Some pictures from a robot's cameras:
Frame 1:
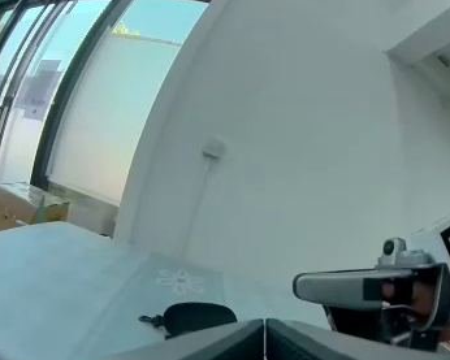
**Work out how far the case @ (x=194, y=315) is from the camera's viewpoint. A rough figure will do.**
37 cm

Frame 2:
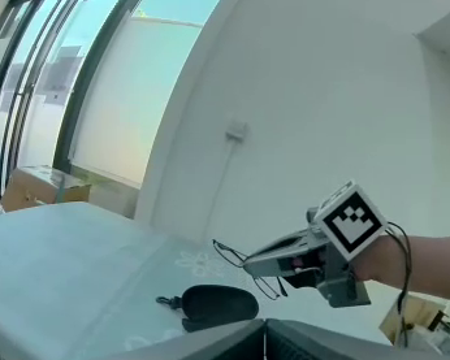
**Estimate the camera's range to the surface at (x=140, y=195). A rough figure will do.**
103 cm

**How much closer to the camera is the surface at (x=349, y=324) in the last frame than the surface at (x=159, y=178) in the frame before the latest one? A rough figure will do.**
63 cm

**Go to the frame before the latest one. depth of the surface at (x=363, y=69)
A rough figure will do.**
105 cm

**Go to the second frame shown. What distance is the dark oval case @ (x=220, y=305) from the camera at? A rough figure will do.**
36 cm

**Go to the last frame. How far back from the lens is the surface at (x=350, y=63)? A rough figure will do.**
91 cm

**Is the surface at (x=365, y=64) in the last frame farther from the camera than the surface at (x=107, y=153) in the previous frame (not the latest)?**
no

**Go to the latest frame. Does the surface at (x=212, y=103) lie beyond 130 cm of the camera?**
no

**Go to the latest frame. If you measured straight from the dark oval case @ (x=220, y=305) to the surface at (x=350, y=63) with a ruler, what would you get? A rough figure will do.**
128 cm

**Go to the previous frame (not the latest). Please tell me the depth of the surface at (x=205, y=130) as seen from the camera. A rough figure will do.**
103 cm

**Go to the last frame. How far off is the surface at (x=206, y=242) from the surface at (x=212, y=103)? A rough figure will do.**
70 cm

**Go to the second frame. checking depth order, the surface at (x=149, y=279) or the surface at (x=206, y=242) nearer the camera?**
the surface at (x=149, y=279)

